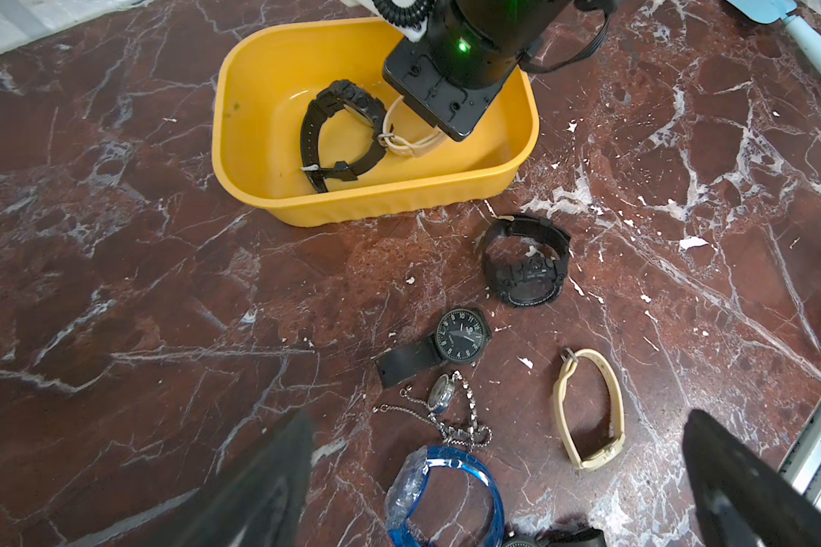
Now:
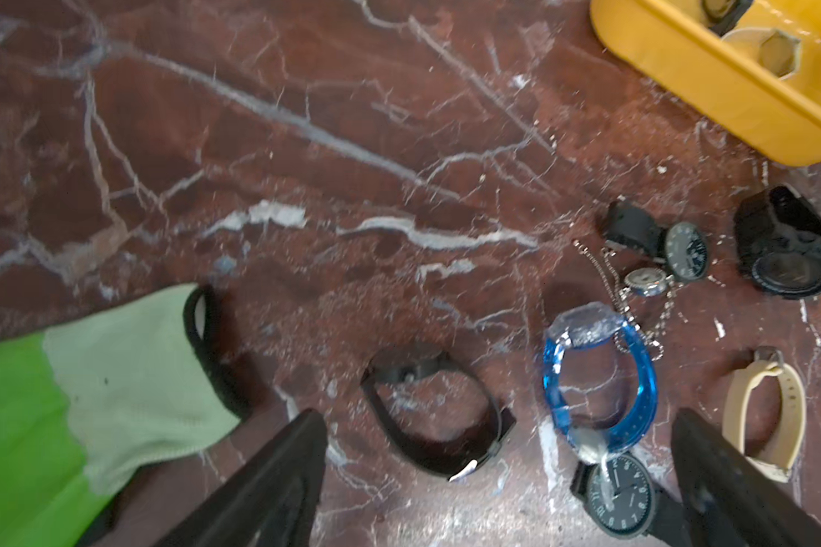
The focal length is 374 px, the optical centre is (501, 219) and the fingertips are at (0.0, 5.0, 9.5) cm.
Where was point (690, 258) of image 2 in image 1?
[468, 336]
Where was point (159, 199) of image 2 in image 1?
out of view
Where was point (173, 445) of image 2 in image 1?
out of view
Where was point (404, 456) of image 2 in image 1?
out of view
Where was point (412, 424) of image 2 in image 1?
out of view
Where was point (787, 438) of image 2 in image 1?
[615, 401]
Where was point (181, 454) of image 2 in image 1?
out of view
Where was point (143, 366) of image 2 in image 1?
out of view
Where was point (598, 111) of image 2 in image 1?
[331, 281]
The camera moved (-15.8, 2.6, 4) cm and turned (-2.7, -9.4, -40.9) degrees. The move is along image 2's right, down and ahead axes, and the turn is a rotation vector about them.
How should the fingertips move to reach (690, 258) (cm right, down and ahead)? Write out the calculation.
In image 1: (468, 336)
Lens distortion: small
With the camera's turn undone = (468, 336) rotated by (2.7, 9.4, 40.9) degrees = (464, 289)
Shift in x = 464 - 690 = -226 px
Pixels from centre = 464 - 501 = -37 px
Depth = (focal length × move right - pixels from centre × move ahead) / shift = (374 × (-15.8) - (-37) × 4) / (-226) = (-5909.2 - (-148)) / (-226) = -5761.2 / (-226) = 25.5 cm
Right of the camera ≈ 12.9 cm
Down from the camera ≈ 2.5 cm
Offset = (right, down, depth) - fingertips = (12.9, 2.5, 25.5) - (0.0, 5.0, 9.5) = (12.9, -2.5, 16.0) cm
Is that point where the fingertips would close? no
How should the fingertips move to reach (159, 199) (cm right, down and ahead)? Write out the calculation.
In image 1: out of view, so can't triangulate
Depth by eye ≈ 21.3 cm
Right of the camera = (x - centre x) × depth / focal length = (159 - 501) × 21.3 / 374 = -19.5 cm
Down from the camera = (y - centre y) × depth / focal length = (199 - 219) × 21.3 / 374 = -1.1 cm
Offset = (right, down, depth) - fingertips = (-19.5, -1.1, 21.3) - (0.0, 5.0, 9.5) = (-19.5, -6.1, 11.8) cm
Is that point where the fingertips would close? no
